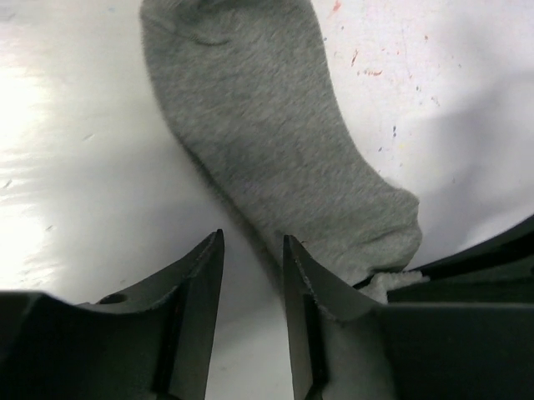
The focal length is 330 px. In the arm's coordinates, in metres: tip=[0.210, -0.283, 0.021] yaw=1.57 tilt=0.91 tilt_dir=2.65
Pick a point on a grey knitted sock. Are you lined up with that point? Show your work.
Grey knitted sock: at (238, 68)
Where the gripper would land if it went straight down: (240, 235)
Gap right in the picture ≈ -0.003 m
Gap up in the picture ≈ 0.078 m
Picture right, in the arm's axes = (cos(yaw), sin(yaw)) = (cos(1.57), sin(1.57)) = (0.001, 1.000)
Picture up, in the arm's axes = (-sin(yaw), cos(yaw)) = (-1.000, 0.001)
Move = gap right × picture right + gap up × picture up = -0.003 × (0.001, 1.000) + 0.078 × (-1.000, 0.001) = (-0.078, -0.003) m
Goal = tip + move = (0.210, -0.283) + (-0.078, -0.003) = (0.132, -0.286) m
Distance to move = √((-0.078)² + (-0.003)²) = 0.078 m
Lined up (within 0.02 m)? 0.078 ≥ 0.02, so no
